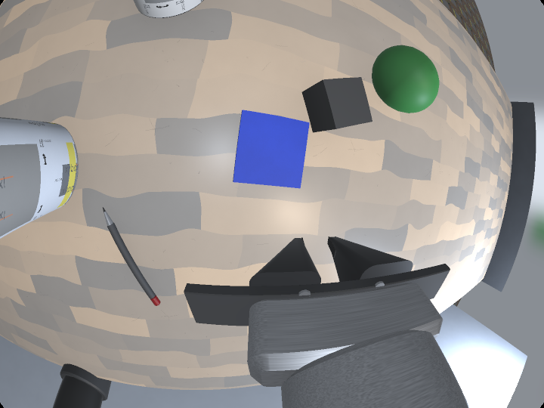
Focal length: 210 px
the depth at the tile @ (x=270, y=149)? Roughly is fine.

about 16 centimeters

the depth at the ball @ (x=405, y=78)? Roughly is fine.

about 12 centimeters

the depth at the pen @ (x=130, y=260)? Roughly is fine.

about 14 centimeters

the depth at the surface at (x=115, y=72)? Roughly is fine.

about 11 centimeters

the depth at the cube @ (x=337, y=103)? Roughly is fine.

about 13 centimeters

the depth at the surface at (x=455, y=337)? Roughly is fine.

about 44 centimeters

Determine whether the surface at (x=214, y=214) is positioned at a distance of less than 30 centimeters from the camera. (yes/no)

yes

